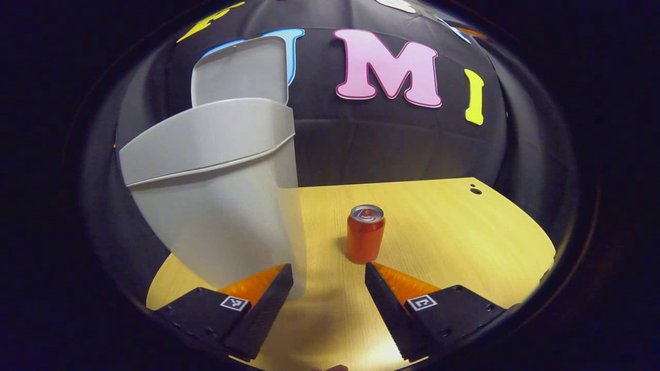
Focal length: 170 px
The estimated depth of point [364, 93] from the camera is 15.1 inches.
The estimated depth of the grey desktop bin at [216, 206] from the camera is 4.2 inches.
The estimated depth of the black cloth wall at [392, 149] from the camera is 20.2 inches.
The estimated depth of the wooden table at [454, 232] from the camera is 12.9 inches.
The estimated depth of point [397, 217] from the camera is 16.3 inches.
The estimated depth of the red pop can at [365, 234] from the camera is 9.7 inches.
